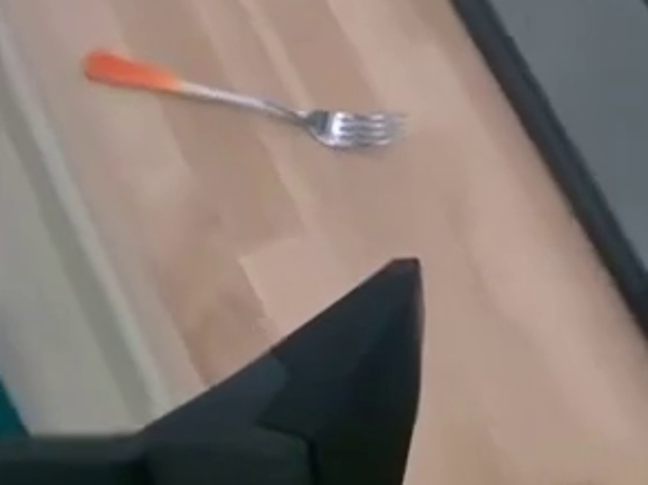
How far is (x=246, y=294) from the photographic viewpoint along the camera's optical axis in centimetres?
45.9

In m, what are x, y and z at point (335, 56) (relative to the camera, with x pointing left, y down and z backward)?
(-0.009, -0.134, -0.523)

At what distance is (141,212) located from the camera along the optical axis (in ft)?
1.502

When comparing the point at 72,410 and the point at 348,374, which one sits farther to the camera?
the point at 72,410

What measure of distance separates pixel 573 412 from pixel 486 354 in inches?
2.97

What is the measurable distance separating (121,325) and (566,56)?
1.585 m

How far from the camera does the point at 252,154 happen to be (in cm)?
48.6

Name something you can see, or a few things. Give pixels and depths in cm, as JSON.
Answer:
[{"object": "orange-handled fork", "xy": [246, 103], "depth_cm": 49.0}]

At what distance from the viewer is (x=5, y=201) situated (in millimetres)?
439

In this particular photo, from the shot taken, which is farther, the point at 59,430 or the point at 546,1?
the point at 546,1

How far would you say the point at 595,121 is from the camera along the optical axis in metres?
1.706

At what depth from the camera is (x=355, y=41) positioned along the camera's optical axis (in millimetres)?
531

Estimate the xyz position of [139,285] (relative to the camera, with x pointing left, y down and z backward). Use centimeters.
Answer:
(10.2, 2.3, -44.5)

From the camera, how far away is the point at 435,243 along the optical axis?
0.501 m

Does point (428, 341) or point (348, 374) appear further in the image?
point (428, 341)

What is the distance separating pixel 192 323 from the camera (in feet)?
1.467

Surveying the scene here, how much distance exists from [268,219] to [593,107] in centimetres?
146.0

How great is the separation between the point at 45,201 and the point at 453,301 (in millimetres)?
254
